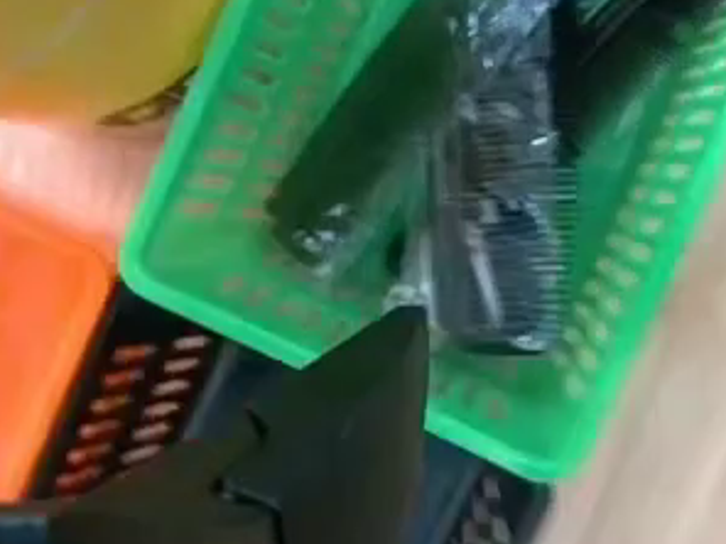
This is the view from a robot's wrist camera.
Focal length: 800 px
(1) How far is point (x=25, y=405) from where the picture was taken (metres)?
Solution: Point (x=25, y=405) sits about 0.261 metres away.
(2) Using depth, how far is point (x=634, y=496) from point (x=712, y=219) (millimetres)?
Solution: That's roughly 84 millimetres.
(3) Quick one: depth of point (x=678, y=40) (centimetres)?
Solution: Depth: 19.4 centimetres.
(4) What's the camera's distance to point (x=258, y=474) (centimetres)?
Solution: 6.7 centimetres, roughly.
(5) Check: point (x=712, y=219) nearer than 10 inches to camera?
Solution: Yes.
